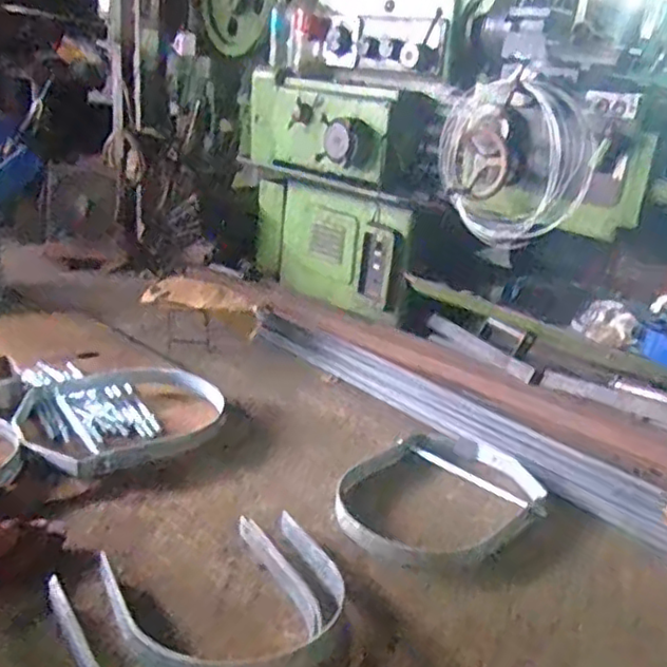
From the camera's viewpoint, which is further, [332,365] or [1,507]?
[332,365]

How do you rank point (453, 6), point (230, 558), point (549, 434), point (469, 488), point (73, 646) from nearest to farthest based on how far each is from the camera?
point (73, 646) → point (230, 558) → point (469, 488) → point (549, 434) → point (453, 6)

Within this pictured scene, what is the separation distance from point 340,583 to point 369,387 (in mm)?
1014

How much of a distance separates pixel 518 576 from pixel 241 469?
0.676 metres

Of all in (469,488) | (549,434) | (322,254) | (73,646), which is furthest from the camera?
(322,254)

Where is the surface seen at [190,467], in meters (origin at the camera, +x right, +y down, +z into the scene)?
(-0.345, 0.322, 1.660)

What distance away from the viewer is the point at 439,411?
211.2 centimetres

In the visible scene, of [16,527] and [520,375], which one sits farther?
[520,375]

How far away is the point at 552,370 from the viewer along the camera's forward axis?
2099 millimetres

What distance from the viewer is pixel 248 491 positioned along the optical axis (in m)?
1.591

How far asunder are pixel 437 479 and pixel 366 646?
1.964 ft

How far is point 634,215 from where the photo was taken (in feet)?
6.038

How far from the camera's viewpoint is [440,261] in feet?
8.223

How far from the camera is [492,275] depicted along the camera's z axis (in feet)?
8.409

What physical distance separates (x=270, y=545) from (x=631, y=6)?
171.1cm

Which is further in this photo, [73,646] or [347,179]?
[347,179]

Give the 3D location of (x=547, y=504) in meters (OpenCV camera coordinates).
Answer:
(0.506, 0.406, 1.628)

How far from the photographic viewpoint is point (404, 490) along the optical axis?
1.662 m

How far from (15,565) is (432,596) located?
2.610 feet

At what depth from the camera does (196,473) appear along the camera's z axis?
1.637 m

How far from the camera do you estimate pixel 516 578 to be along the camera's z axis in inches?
55.85

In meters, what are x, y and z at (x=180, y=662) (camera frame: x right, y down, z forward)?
(-0.242, 0.521, 1.090)

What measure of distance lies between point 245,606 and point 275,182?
2010 millimetres
